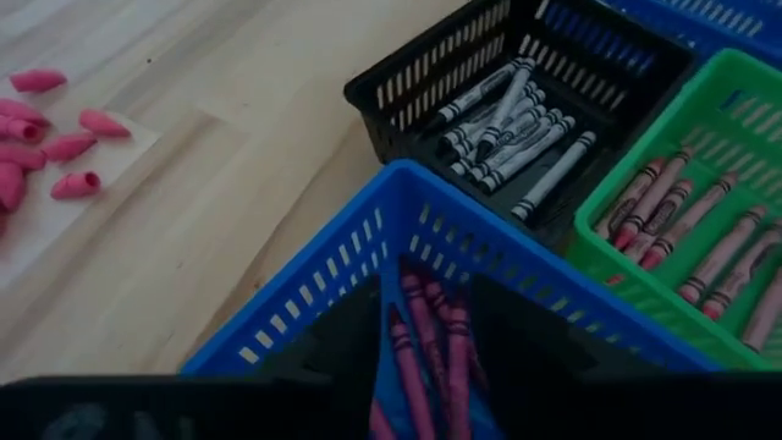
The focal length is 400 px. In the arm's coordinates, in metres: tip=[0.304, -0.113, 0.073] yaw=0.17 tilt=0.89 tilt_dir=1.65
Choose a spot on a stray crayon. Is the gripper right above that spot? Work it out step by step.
Stray crayon: at (737, 280)
Spot straight below the gripper: (399, 350)
Offset right in the picture ≈ 0.166 m
Offset up in the picture ≈ 0.035 m
Picture right, in the arm's axes = (cos(yaw), sin(yaw)) = (cos(0.17), sin(0.17)) = (0.986, 0.169)
Picture up, in the arm's axes = (-sin(yaw), cos(yaw)) = (-0.169, 0.986)
Move = offset right * picture right + offset up * picture up = 0.166 * (0.986, 0.169) + 0.035 * (-0.169, 0.986) = (0.158, 0.063) m
Goal = tip + move = (0.304, -0.113) + (0.158, 0.063) = (0.462, -0.050) m
Length of the move = sqrt(0.158^2 + 0.063^2) = 0.170 m
Lined up (within 0.02 m)? 0.170 >= 0.02, so no
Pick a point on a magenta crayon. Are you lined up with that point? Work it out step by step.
Magenta crayon: at (699, 281)
Spot straight below the gripper: (399, 350)
Offset right in the picture ≈ 0.147 m
Offset up in the picture ≈ 0.034 m
Picture right, in the arm's axes = (cos(yaw), sin(yaw)) = (cos(0.17), sin(0.17)) = (0.986, 0.169)
Picture up, in the arm's axes = (-sin(yaw), cos(yaw)) = (-0.169, 0.986)
Move = offset right * picture right + offset up * picture up = 0.147 * (0.986, 0.169) + 0.034 * (-0.169, 0.986) = (0.139, 0.058) m
Goal = tip + move = (0.304, -0.113) + (0.139, 0.058) = (0.443, -0.055) m
Length of the move = sqrt(0.139^2 + 0.058^2) = 0.151 m
Lined up (within 0.02 m)? 0.151 >= 0.02, so no
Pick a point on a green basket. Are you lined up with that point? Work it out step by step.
Green basket: at (721, 117)
Spot straight below the gripper: (399, 350)
Offset right in the picture ≈ 0.175 m
Offset up in the picture ≈ 0.121 m
Picture right, in the arm's axes = (cos(yaw), sin(yaw)) = (cos(0.17), sin(0.17)) = (0.986, 0.169)
Picture up, in the arm's axes = (-sin(yaw), cos(yaw)) = (-0.169, 0.986)
Move = offset right * picture right + offset up * picture up = 0.175 * (0.986, 0.169) + 0.121 * (-0.169, 0.986) = (0.152, 0.149) m
Goal = tip + move = (0.304, -0.113) + (0.152, 0.149) = (0.456, 0.036) m
Length of the move = sqrt(0.152^2 + 0.149^2) = 0.213 m
Lined up (within 0.02 m)? 0.213 >= 0.02, so no
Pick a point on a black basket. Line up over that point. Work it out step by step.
Black basket: at (612, 72)
Spot straight below the gripper: (399, 350)
Offset right in the picture ≈ 0.124 m
Offset up in the picture ≈ 0.156 m
Picture right, in the arm's axes = (cos(yaw), sin(yaw)) = (cos(0.17), sin(0.17)) = (0.986, 0.169)
Picture up, in the arm's axes = (-sin(yaw), cos(yaw)) = (-0.169, 0.986)
Move = offset right * picture right + offset up * picture up = 0.124 * (0.986, 0.169) + 0.156 * (-0.169, 0.986) = (0.096, 0.175) m
Goal = tip + move = (0.304, -0.113) + (0.096, 0.175) = (0.400, 0.062) m
Length of the move = sqrt(0.096^2 + 0.175^2) = 0.200 m
Lined up to begin with (within 0.02 m)? 0.200 >= 0.02, so no
